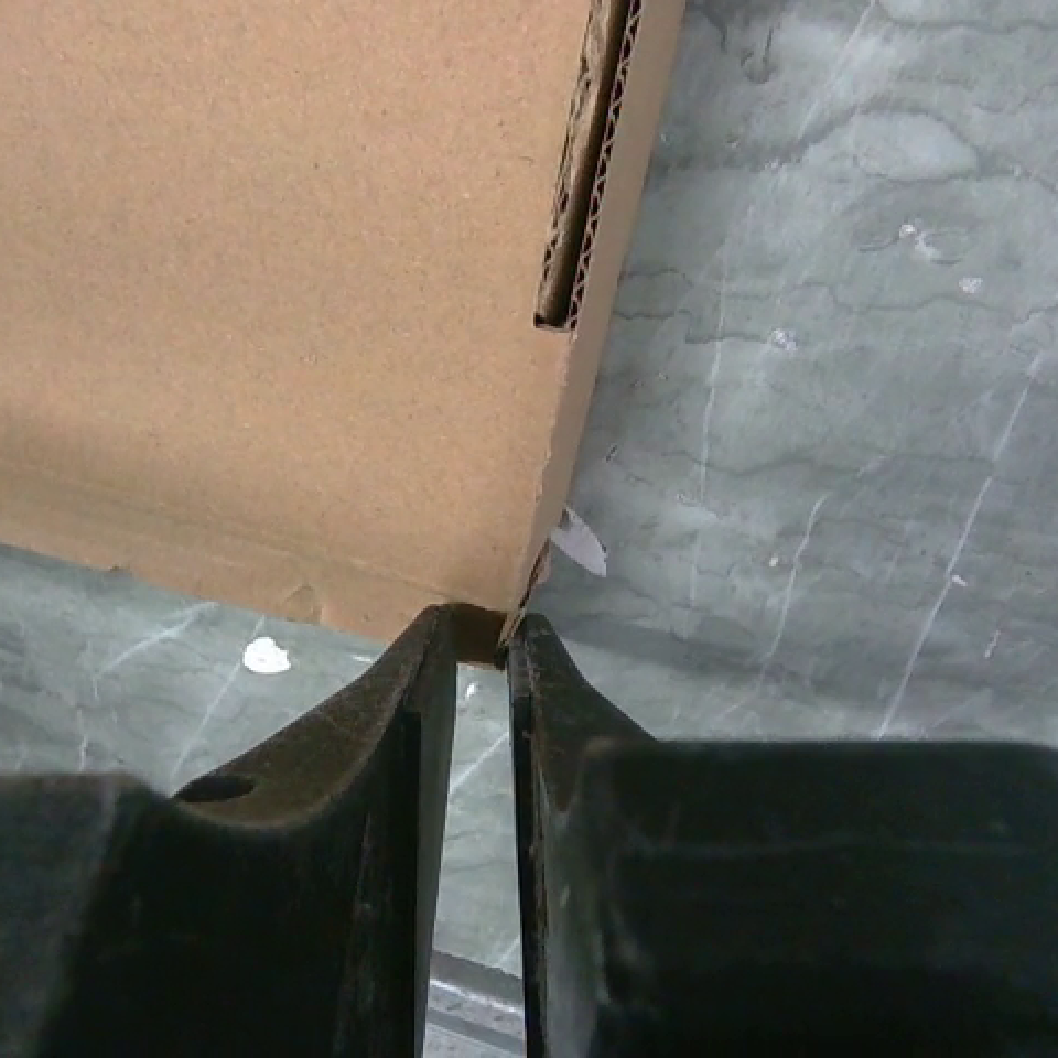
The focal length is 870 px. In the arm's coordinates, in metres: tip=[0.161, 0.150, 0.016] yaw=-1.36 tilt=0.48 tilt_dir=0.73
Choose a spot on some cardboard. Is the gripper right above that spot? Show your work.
Cardboard: at (170, 303)
Going straight down, the gripper lands at: (508, 602)
Error right in the image ≈ -0.058 m
Error up in the image ≈ 0.050 m
Image right, in the arm's axes = (cos(yaw), sin(yaw)) = (cos(-1.36), sin(-1.36)) = (0.209, -0.978)
Image up, in the arm's axes = (-sin(yaw), cos(yaw)) = (0.978, 0.209)
Move = error right × image right + error up × image up = -0.058 × (0.209, -0.978) + 0.050 × (0.978, 0.209) = (0.037, 0.067) m
New position = tip + move = (0.161, 0.150) + (0.037, 0.067) = (0.198, 0.217) m
Distance to move = √(0.037² + 0.067²) = 0.077 m
Lined up (within 0.02 m)? 0.077 ≥ 0.02, so no
